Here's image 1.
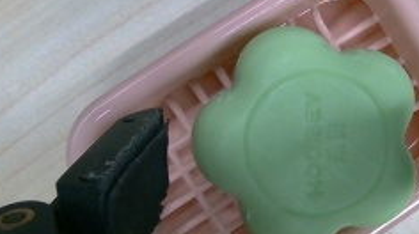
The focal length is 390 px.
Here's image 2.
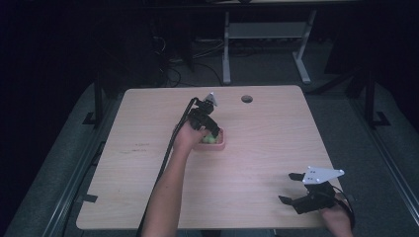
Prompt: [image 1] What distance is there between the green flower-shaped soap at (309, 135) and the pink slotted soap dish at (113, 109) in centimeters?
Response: 6.3

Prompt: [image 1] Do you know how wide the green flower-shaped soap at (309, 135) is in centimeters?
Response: 5.9

